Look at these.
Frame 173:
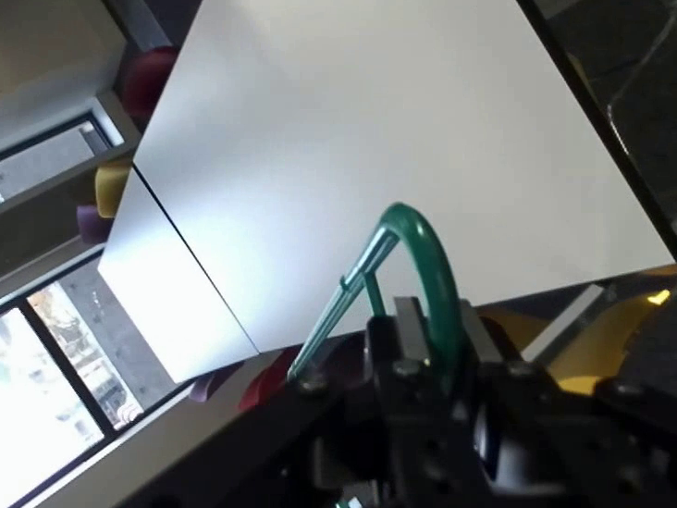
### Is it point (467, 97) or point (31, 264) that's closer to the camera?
Point (467, 97)

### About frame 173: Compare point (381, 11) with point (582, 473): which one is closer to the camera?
Point (582, 473)

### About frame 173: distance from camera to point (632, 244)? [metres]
0.806 metres

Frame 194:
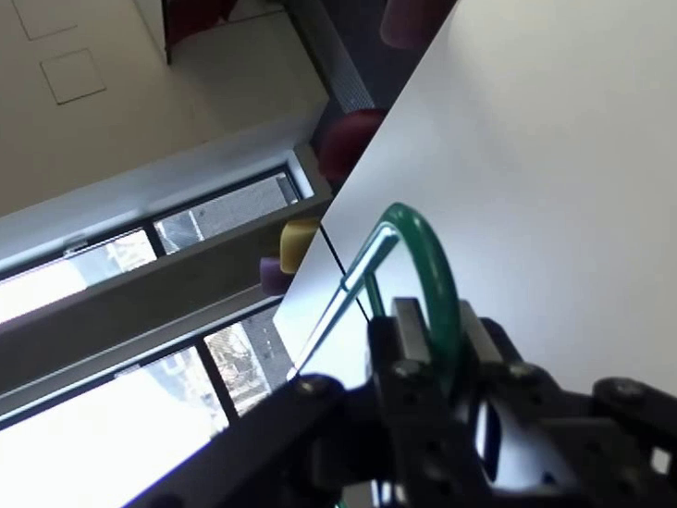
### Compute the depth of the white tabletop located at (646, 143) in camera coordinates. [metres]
0.745 metres

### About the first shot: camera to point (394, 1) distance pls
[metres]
0.878 metres

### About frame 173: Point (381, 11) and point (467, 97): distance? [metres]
0.176 metres

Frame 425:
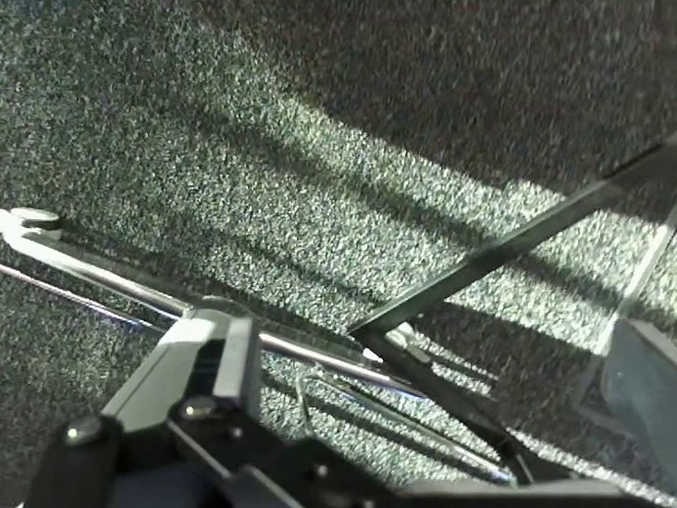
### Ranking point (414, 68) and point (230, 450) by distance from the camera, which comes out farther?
Point (414, 68)

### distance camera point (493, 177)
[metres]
0.875 metres

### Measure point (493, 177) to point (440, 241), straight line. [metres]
0.112 metres

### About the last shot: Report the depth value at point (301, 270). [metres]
0.905 metres

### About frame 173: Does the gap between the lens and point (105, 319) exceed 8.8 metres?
No

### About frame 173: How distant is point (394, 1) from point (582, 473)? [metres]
0.872 metres

